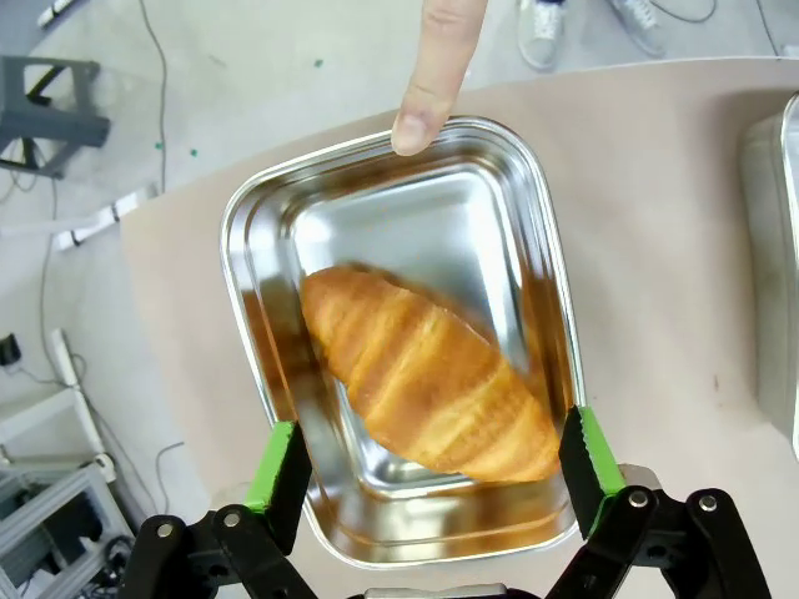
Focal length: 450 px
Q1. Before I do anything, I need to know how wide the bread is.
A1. 6.2 centimeters.

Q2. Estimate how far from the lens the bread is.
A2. 17.9 centimeters.

